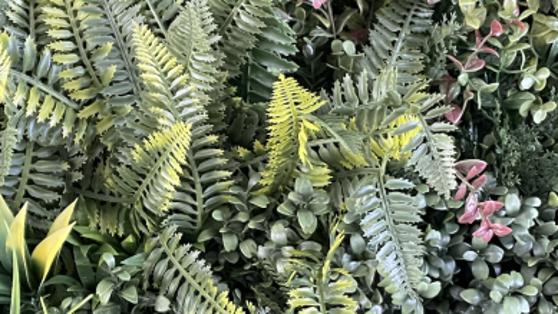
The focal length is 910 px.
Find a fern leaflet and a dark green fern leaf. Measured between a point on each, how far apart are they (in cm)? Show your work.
Fern leaflet: at (204, 142), depth ≈ 73.1 cm
Dark green fern leaf: at (108, 32), depth ≈ 76.0 cm
Difference across the image ≈ 12.6 cm
Depth difference = 76.0 − 73.1 = 2.9 cm
Total distance = √(difference across the image² + depth difference²) = √(12.6² + 2.9²) = 12.9 cm
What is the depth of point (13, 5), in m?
0.77
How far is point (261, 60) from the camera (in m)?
0.81
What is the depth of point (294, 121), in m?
0.72
